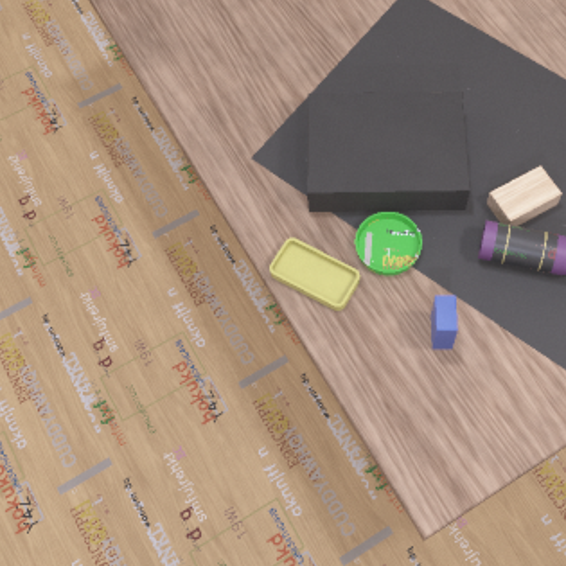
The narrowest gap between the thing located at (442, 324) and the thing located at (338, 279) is 97mm.
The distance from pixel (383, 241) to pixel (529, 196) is 192mm.
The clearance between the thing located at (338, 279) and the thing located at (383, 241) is 13mm.
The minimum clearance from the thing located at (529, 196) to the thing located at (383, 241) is 101mm.
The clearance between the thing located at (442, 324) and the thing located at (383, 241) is 64mm.
